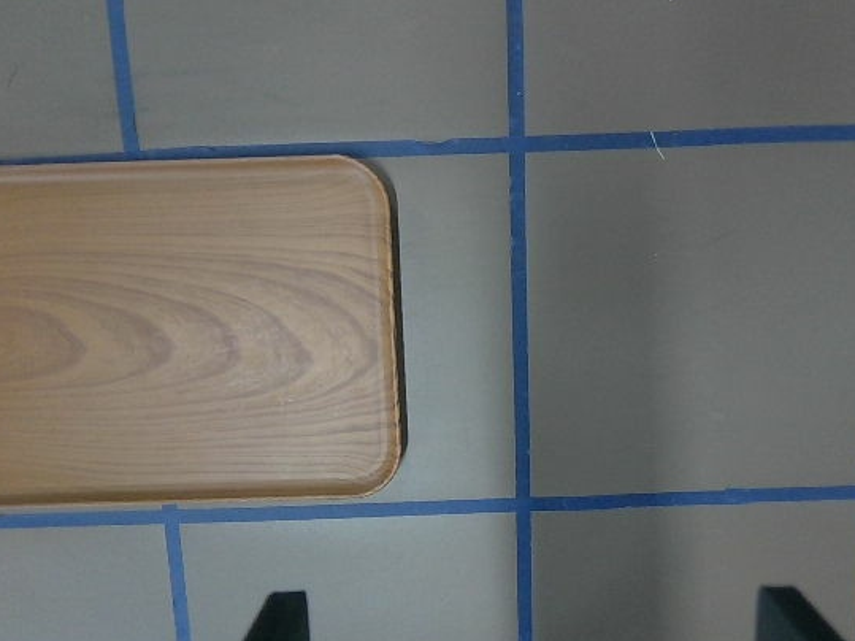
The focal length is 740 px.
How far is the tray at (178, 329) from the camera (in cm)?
48.8
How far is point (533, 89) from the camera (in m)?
0.46
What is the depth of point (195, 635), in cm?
51.7
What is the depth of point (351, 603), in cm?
51.4
